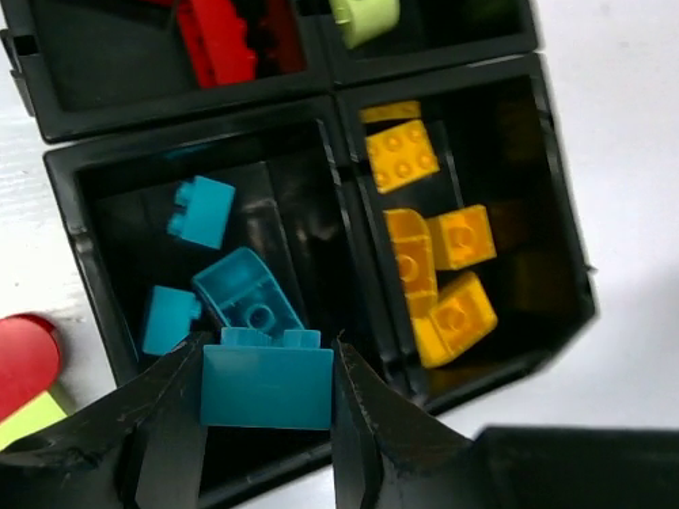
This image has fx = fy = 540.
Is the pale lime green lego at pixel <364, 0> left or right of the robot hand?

Right.

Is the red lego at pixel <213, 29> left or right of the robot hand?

Left.

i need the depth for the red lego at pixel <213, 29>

252mm.

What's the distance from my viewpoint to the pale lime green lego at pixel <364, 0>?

294mm.

